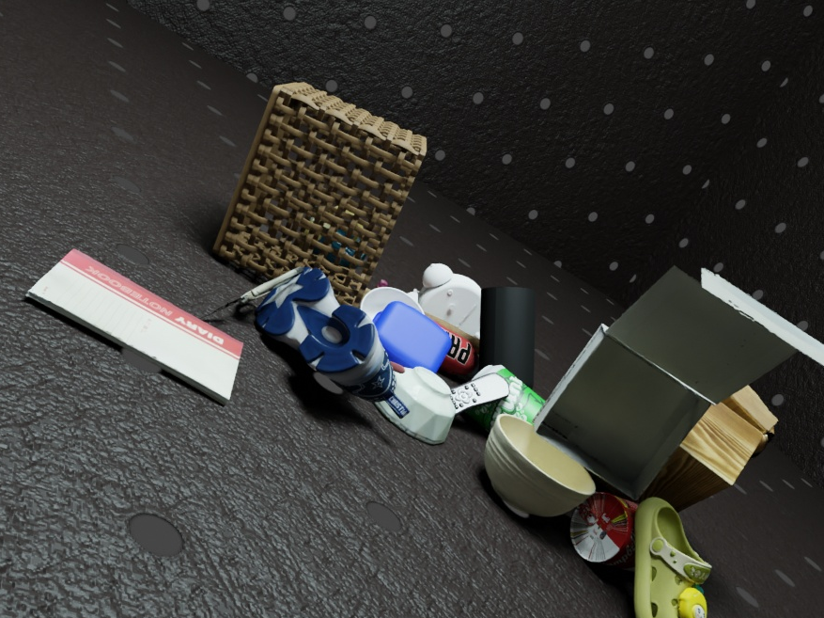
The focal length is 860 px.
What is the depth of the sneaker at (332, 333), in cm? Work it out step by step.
Opposite edges: (264, 284), (408, 413)
Physical span across the view: about 23.9 cm
Span in the image = sqrt((408 - 264)^2 + (413 - 284)^2) = 193 px
Distance = focal length * physical span / span in the image = 860 * 23.9 / 193 = 106.5 cm
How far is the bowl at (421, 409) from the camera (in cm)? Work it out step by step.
Opposite edges: (394, 374), (456, 414)
Physical span across the view: about 9.5 cm
Span in the image = sqrt((456 - 394)^2 + (414 - 374)^2) = 74 px
Distance = focal length * physical span / span in the image = 860 * 9.5 / 74 = 110.4 cm
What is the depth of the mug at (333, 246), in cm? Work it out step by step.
Opposite edges: (302, 213), (367, 274)
Physical span across the view: about 14.9 cm
Span in the image = sqrt((367 - 302)^2 + (274 - 213)^2) = 89 px
Distance = focal length * physical span / span in the image = 860 * 14.9 / 89 = 144.0 cm
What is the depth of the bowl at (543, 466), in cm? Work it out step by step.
Opposite edges: (495, 418), (592, 494)
Physical span across the view: about 15.5 cm
Span in the image = sqrt((592 - 495)^2 + (494 - 418)^2) = 123 px
Distance = focal length * physical span / span in the image = 860 * 15.5 / 123 = 108.4 cm
